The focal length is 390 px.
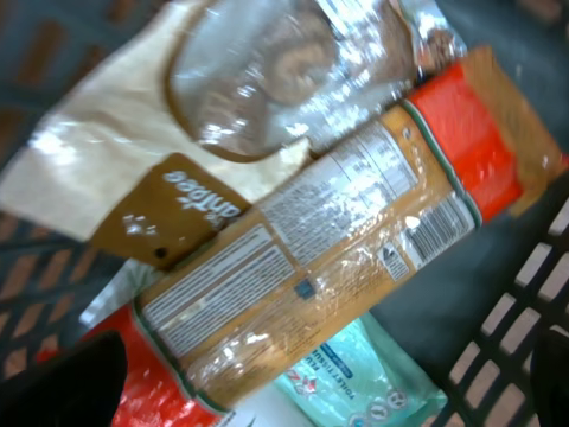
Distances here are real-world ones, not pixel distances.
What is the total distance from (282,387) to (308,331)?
6.4 cm

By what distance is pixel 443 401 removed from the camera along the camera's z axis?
23.0 centimetres

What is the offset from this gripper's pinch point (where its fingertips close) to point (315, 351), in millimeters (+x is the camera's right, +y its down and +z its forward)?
(11, 54, 148)

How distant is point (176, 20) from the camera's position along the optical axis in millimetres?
185

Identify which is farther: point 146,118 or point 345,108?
point 345,108

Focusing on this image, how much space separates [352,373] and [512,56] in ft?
0.748

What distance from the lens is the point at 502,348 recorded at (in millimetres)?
209

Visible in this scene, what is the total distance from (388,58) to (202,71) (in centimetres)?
10.4

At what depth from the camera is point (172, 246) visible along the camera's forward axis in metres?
0.218

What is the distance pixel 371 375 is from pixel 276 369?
67 mm

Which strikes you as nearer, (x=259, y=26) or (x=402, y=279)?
(x=259, y=26)

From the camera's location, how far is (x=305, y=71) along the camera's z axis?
0.679 ft

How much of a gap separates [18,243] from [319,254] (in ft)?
0.481

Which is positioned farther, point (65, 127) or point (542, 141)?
point (542, 141)

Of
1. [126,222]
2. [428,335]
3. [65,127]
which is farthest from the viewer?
[428,335]

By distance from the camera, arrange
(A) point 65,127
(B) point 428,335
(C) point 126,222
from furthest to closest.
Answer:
(B) point 428,335 > (C) point 126,222 > (A) point 65,127

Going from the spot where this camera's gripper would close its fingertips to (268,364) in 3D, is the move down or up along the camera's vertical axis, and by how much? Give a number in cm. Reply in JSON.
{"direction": "down", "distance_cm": 4.8}

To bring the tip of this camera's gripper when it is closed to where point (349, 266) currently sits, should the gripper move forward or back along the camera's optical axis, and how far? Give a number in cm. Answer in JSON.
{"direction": "forward", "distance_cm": 11.6}

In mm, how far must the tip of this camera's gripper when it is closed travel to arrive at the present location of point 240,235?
127

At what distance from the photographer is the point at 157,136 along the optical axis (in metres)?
0.194

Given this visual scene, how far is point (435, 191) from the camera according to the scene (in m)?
0.210

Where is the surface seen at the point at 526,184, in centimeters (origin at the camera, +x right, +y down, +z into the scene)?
(14.5, -1.7, 21.6)

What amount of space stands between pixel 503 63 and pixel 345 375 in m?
0.226

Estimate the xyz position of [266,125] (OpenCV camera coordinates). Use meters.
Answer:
(-0.009, -0.047, 0.208)

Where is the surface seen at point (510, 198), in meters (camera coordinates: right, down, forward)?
(0.135, -0.009, 0.217)

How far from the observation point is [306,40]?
203mm

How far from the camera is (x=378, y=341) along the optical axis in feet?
0.811
